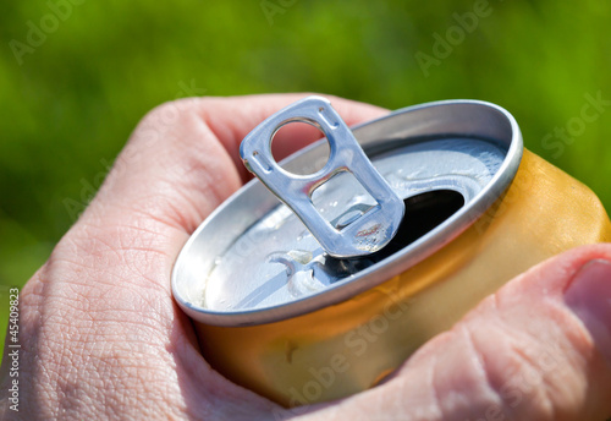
Question: In this picture, how far from the camera is the can rim @ 376,268?
a. 100 mm b. 140 mm
Answer: b

Question: In this picture, how far from the camera is the can lid @ 297,264?
a. 255 mm b. 160 mm
Answer: b

Question: In this picture, how far from the camera is the pull tab @ 306,185?
a. 160 mm b. 17 mm c. 35 mm d. 75 mm
Answer: a

Question: Let me know the length of the pull tab @ 306,185.
a. 11 mm b. 24 mm
Answer: b

